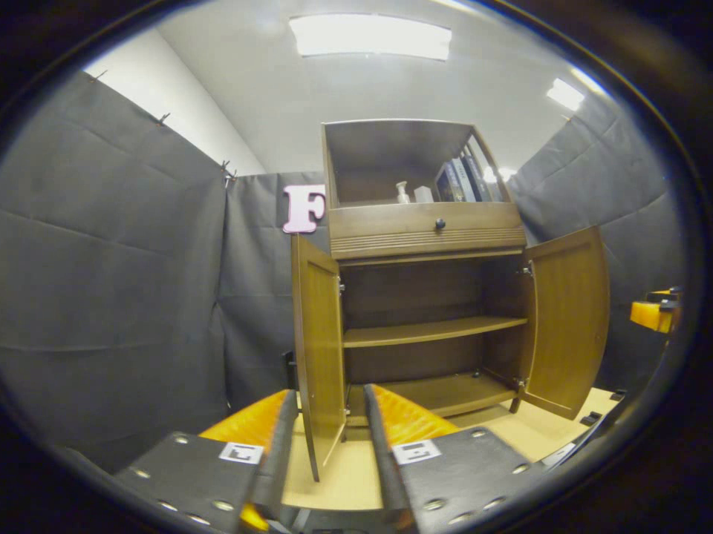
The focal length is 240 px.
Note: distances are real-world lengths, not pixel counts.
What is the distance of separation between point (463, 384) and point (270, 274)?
105.4 centimetres

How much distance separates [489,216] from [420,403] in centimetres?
70.3

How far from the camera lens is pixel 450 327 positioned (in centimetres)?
66.6

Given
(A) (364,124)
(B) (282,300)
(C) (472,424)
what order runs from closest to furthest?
(C) (472,424), (A) (364,124), (B) (282,300)

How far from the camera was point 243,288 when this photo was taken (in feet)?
3.65

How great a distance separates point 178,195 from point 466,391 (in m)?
1.53

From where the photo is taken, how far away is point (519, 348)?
1.930 feet

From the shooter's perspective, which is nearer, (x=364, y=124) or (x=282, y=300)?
(x=364, y=124)

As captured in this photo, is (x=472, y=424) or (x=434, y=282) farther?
(x=434, y=282)

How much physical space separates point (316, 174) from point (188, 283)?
3.386ft

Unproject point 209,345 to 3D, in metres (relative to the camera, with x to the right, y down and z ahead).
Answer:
(-0.656, 0.409, 0.875)

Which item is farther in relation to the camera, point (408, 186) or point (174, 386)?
point (408, 186)

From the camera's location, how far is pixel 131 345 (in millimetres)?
476

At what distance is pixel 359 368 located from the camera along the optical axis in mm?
893

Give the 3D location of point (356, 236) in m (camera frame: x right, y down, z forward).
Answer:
(0.000, -0.090, 0.622)

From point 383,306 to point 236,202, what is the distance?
1074mm

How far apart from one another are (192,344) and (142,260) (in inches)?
17.55

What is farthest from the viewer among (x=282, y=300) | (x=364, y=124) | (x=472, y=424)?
(x=282, y=300)

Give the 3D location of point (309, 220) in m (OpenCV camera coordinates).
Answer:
(-0.264, -0.301, 1.307)

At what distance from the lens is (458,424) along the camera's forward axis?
0.55m

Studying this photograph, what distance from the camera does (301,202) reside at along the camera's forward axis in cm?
133.6

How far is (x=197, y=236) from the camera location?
94.8 cm

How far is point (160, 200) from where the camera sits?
72.2 cm
